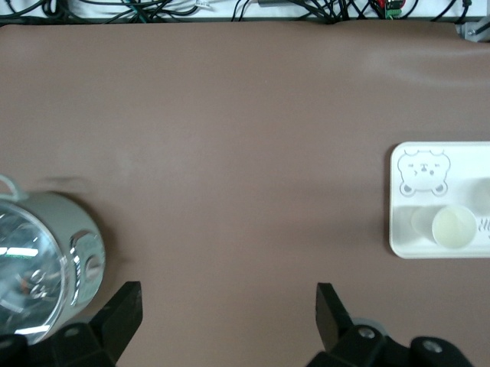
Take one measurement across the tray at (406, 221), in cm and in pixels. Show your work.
True size: about 22.4 cm
Opposite edges: (439, 142), (439, 258)
Size in the image = 258 - 142 = 116 px
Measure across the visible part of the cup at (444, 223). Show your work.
True size: about 6.8 cm
Opposite edges: (444, 206), (444, 246)
Size in the image = 246 - 206 = 40 px
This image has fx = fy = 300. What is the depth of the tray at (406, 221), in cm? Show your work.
Depth = focal length * true size / size in the image = 300 * 22.4 / 116 = 57.9 cm
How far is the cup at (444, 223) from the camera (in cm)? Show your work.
Depth = focal length * true size / size in the image = 300 * 6.8 / 40 = 51.0 cm
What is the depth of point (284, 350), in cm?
58.0
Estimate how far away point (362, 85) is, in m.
0.567
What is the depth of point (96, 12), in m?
0.565
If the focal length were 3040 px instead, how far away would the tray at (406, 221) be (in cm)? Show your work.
Depth = focal length * true size / size in the image = 3040 * 22.4 / 116 = 587.0 cm
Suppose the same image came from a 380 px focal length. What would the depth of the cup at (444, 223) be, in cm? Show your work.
Depth = focal length * true size / size in the image = 380 * 6.8 / 40 = 64.6 cm
